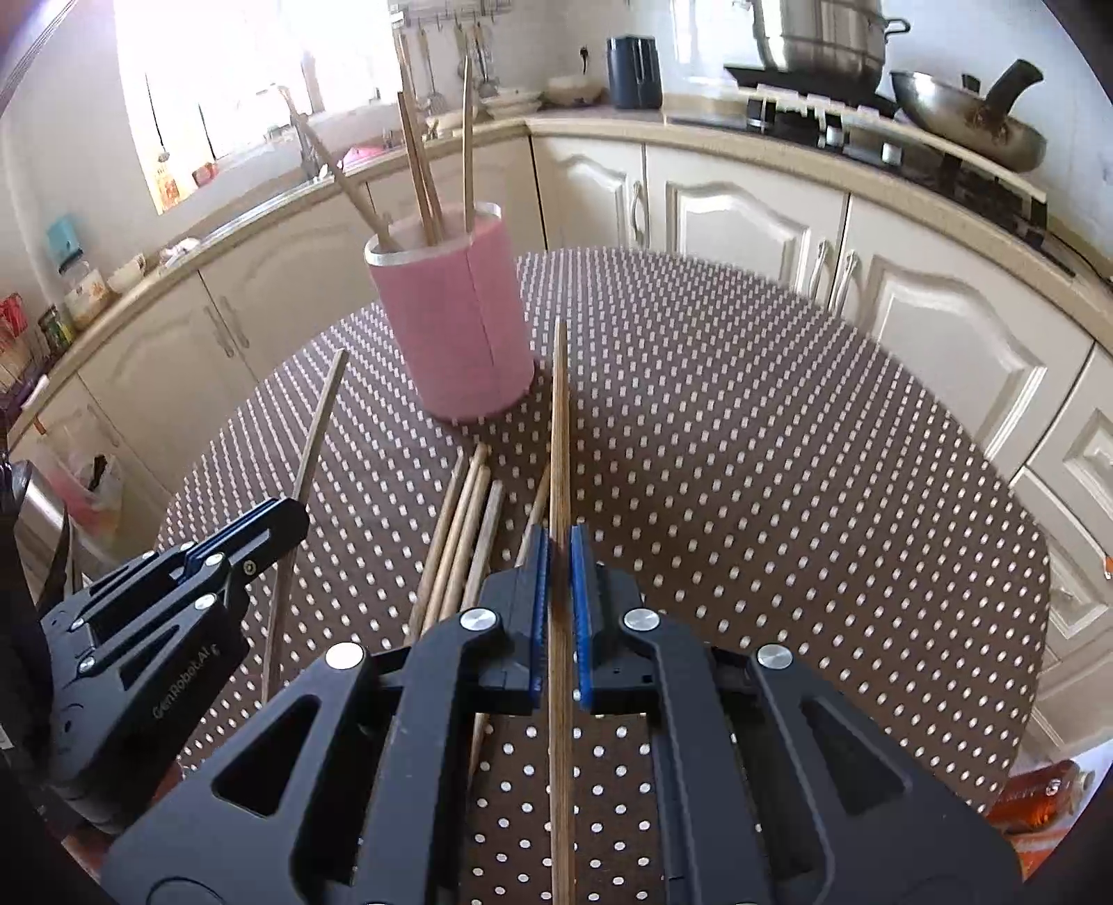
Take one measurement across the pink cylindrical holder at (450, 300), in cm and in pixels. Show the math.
True size ~ 7.5 cm
Opposite edges: (394, 335), (519, 293)
Size in the image = sqrt((519 - 394)**2 + (335 - 293)**2) = 132 px
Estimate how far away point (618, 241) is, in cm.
91.0
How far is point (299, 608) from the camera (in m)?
0.181
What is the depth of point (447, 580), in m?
0.184
